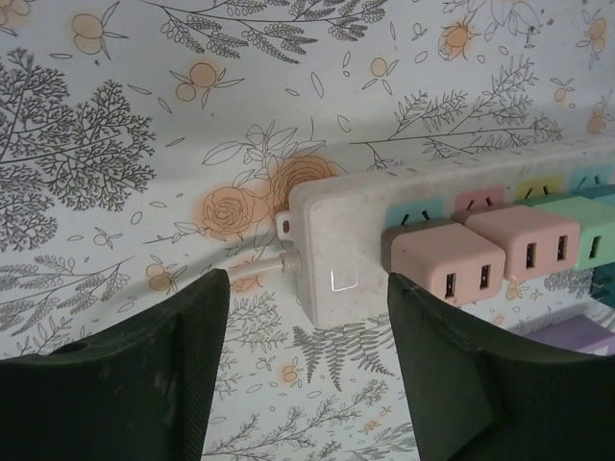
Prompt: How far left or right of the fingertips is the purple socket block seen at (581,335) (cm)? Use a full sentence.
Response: For the fingers to line up with the purple socket block seen at (581,335), the hand should shift 22.8 cm right.

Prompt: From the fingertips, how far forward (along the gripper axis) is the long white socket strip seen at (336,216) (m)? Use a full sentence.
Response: Projected onto the approach axis, the distance from the fingertips to the long white socket strip seen at (336,216) comes to 0.043 m.

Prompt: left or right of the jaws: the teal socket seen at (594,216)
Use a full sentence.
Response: Horizontally, the teal socket seen at (594,216) is offset from the gripper to the right.

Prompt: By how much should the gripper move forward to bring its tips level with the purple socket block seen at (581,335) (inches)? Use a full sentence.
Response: Measured along the approach axis, the fingertips are short of the purple socket block seen at (581,335) by 2.1 in.

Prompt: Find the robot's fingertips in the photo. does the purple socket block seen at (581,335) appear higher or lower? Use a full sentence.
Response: In the photo, the purple socket block seen at (581,335) appears lower than the robot's fingertips.

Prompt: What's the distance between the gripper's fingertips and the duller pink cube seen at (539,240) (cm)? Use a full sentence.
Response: The distance from the fingertips to the duller pink cube seen at (539,240) is 10.9 cm.

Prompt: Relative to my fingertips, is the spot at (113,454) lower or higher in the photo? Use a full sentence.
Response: The spot at (113,454) is lower in the photo.

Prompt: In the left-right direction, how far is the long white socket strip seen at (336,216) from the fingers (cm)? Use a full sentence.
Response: The arm's lateral step to align the jaws with the long white socket strip seen at (336,216) is 1.4 cm right.

